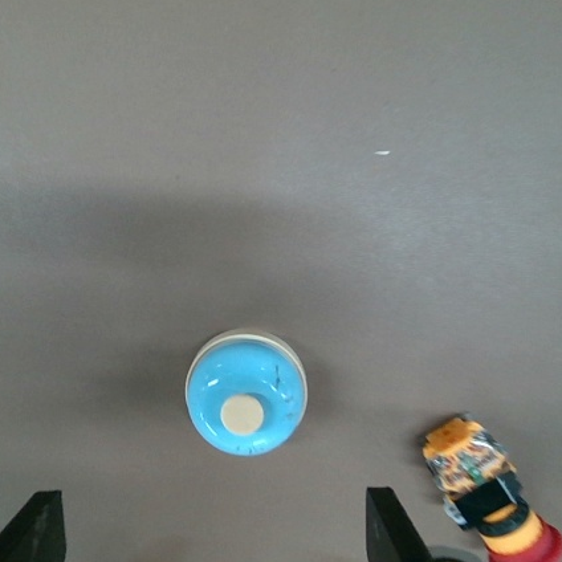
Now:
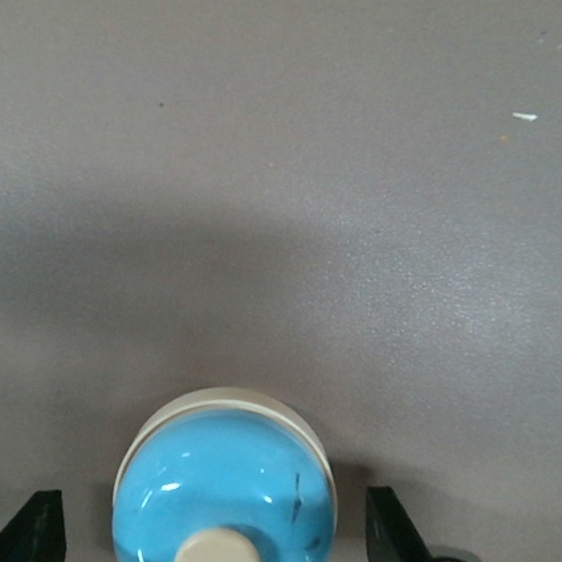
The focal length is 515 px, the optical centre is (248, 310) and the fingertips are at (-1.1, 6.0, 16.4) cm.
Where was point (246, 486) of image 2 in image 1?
[251, 375]
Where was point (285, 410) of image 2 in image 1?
[272, 337]
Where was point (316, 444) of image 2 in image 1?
[291, 354]
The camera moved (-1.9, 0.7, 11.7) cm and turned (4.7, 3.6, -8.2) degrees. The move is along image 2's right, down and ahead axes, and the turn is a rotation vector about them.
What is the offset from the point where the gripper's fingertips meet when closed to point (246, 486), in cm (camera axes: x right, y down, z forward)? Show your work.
Same point in image 1: (251, 375)
Lens distortion: small
With the camera's turn undone = (251, 375) rotated by (-4.7, -3.6, 8.2) degrees = (206, 416)
Disparity in y = 416 - 486 = -70 px
Pixels from centre = 416 - 310 = 106 px
Depth = (focal length * move down - pixels from centre * move ahead) / disparity = (515 * 0.7 - 106 * 11.7) / (-70) = (360.5 - 1240.2) / (-70) = -879.7 / (-70) = 12.6 cm
Right of the camera = (x - centre x) * depth / focal length = (246 - 248) * 12.6 / 515 = 0.0 cm
Down from the camera = (y - centre y) * depth / focal length = (486 - 310) * 12.6 / 515 = 4.3 cm
Offset = (right, down, depth) - fingertips = (0.0, 4.3, 12.6) - (-1.1, 6.0, 16.4) = (1.1, -1.7, -3.8) cm
Between the fingers? no
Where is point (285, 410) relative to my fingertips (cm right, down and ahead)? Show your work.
Same point in image 1: (272, 337)
Lens distortion: small
With the camera's turn undone = (272, 337) rotated by (-4.7, -3.6, 8.2) degrees = (233, 380)
Disparity in x = 233 - 285 = -52 px
Pixels from centre = 233 - 248 = -15 px
Depth = (focal length * move right - pixels from centre * move ahead) / disparity = (515 * (-1.9) - (-15) * 11.7) / (-52) = (-978.5 - (-175.5)) / (-52) = -803 / (-52) = 15.4 cm
Right of the camera = (x - centre x) * depth / focal length = (285 - 248) * 15.4 / 515 = 1.1 cm
Down from the camera = (y - centre y) * depth / focal length = (410 - 310) * 15.4 / 515 = 3.0 cm
Offset = (right, down, depth) - fingertips = (1.1, 3.0, 15.4) - (-1.1, 6.0, 16.4) = (2.2, -3.0, -1.0) cm
Between the fingers? no
